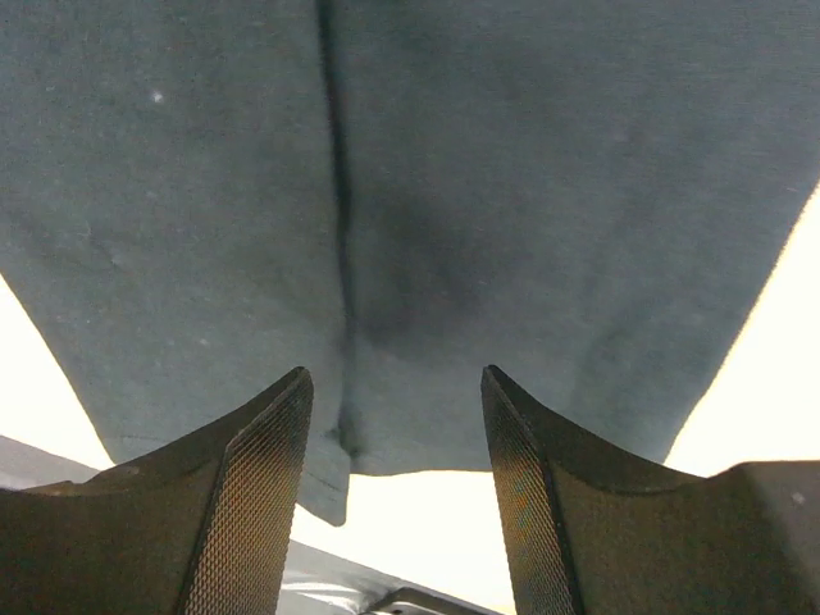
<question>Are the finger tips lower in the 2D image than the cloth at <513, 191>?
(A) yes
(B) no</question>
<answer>(A) yes</answer>
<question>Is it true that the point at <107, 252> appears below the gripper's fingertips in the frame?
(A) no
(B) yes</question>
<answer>(A) no</answer>
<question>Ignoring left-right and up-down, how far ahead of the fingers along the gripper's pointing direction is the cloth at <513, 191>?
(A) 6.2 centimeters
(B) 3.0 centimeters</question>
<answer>(B) 3.0 centimeters</answer>
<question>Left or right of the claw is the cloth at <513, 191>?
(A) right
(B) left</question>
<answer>(A) right</answer>
